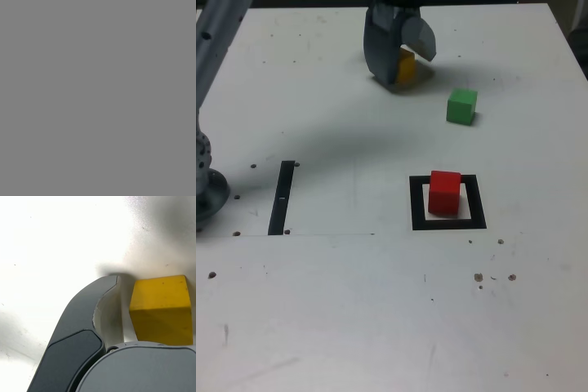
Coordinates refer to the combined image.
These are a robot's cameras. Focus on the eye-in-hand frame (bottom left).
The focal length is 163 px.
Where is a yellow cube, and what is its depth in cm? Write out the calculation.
Pixel: (161, 308)
Opposite edges: (129, 312), (190, 309)
Size in pixels = sqrt((190 - 129)^2 + (312 - 309)^2) = 61 px
Actual size ≈ 4.0 cm
Distance = focal length * actual size / size in pixels = 163 * 4.0 / 61 = 10.7 cm
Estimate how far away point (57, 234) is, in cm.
13.3
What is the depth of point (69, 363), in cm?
6.1
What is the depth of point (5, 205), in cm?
12.8
